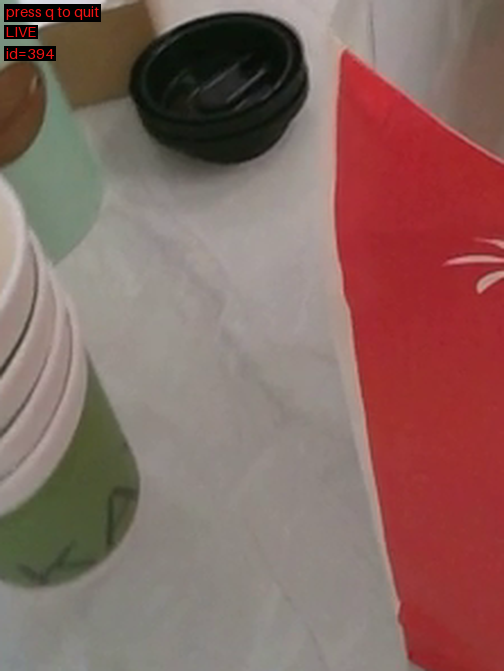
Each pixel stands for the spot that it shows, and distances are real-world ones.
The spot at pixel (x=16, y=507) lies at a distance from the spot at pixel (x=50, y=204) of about 0.184 m.
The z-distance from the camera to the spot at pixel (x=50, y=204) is 0.410 m.
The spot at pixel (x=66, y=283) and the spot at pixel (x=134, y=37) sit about 0.138 m from each other.
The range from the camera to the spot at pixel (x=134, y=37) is 0.459 m.
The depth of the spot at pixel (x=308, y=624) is 0.321 m.
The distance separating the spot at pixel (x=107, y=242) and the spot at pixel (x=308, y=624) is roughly 0.205 m.
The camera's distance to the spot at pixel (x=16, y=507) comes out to 0.263 m.
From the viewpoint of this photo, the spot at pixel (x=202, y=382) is 0.382 m away.
